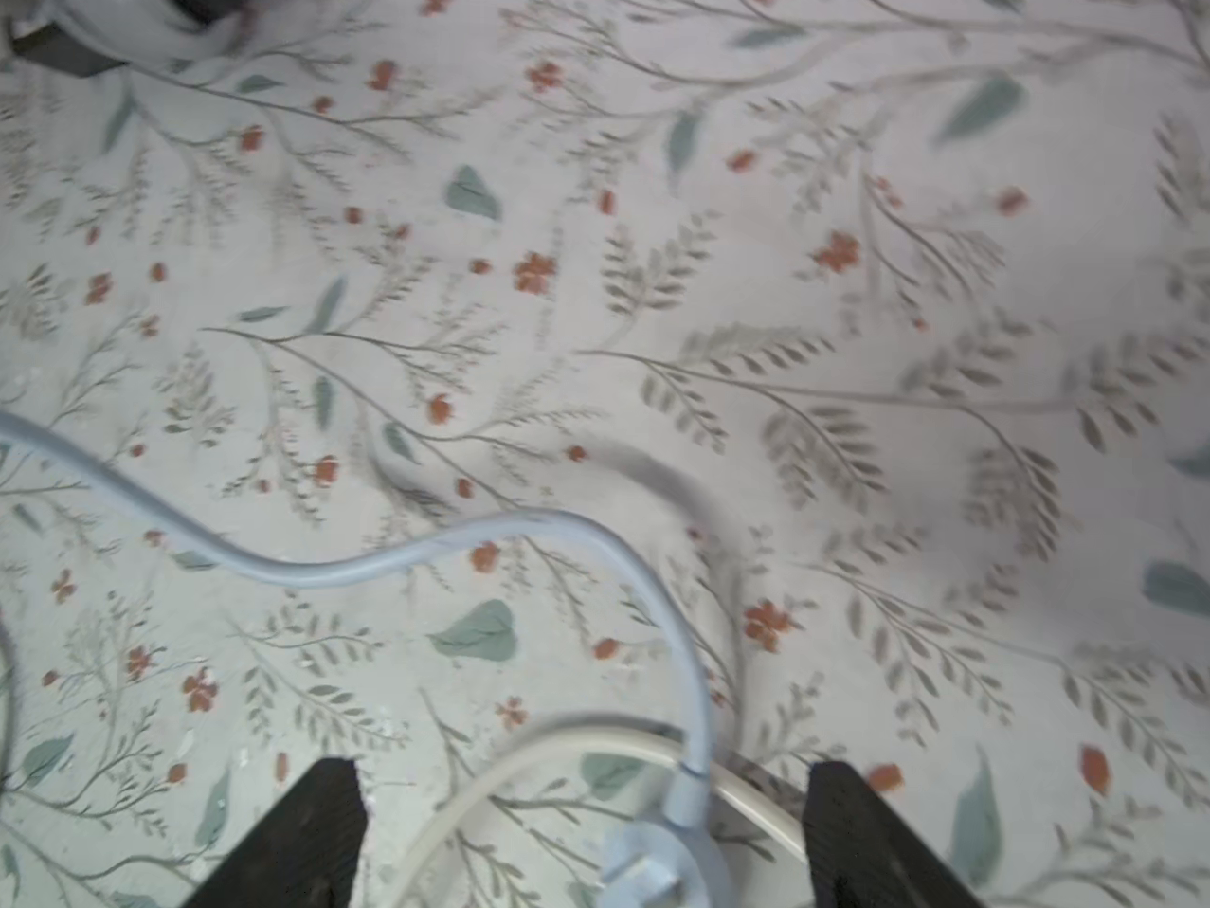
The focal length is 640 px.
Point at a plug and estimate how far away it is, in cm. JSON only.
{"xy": [667, 906], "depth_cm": 17.6}
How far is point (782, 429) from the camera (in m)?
0.205
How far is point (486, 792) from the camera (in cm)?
20.7
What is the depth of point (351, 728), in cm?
22.9
